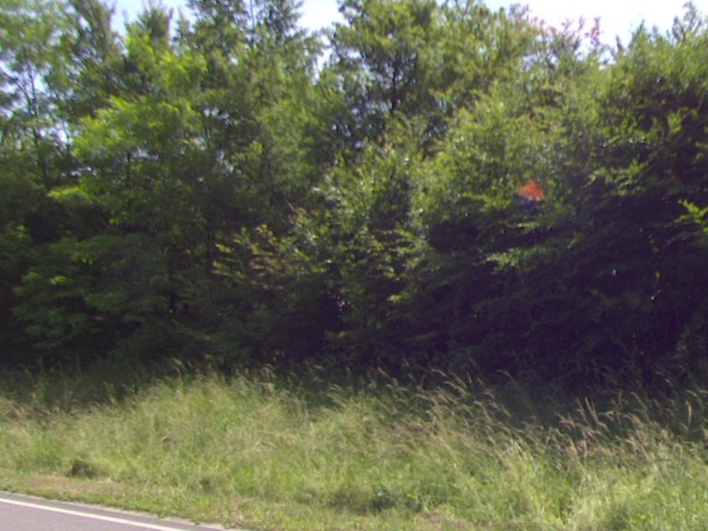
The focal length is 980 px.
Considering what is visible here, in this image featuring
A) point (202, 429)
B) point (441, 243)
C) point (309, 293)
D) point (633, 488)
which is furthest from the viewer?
point (309, 293)

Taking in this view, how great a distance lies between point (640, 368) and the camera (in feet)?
48.4

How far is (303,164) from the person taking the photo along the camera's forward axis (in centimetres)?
2355

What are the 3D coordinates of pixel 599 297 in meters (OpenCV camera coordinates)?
(3.27, 0.39, 12.71)

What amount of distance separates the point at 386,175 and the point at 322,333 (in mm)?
3333

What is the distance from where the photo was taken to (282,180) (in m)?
26.6

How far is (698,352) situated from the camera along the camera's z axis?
42.9ft

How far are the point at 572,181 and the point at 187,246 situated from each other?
17.2m

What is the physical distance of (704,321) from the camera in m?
12.5

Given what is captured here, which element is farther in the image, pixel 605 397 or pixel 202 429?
pixel 202 429

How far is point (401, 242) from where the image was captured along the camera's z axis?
16.1 metres

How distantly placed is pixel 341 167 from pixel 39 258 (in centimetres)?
1080

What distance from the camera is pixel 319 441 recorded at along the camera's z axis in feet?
45.1

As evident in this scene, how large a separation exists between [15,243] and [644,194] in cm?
2401

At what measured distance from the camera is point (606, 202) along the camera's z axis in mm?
13484

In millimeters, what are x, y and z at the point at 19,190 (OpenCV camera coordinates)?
(-9425, -1997, 29765)

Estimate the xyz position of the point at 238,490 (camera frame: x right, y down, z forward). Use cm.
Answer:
(-147, 283, 1274)

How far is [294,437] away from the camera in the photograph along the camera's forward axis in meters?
14.0

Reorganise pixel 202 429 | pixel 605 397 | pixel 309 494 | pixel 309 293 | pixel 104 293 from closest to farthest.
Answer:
1. pixel 309 494
2. pixel 605 397
3. pixel 202 429
4. pixel 309 293
5. pixel 104 293

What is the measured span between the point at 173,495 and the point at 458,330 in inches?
225

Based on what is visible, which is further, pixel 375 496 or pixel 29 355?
pixel 29 355

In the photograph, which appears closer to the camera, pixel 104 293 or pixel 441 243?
pixel 441 243

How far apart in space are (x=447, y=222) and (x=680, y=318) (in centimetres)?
494
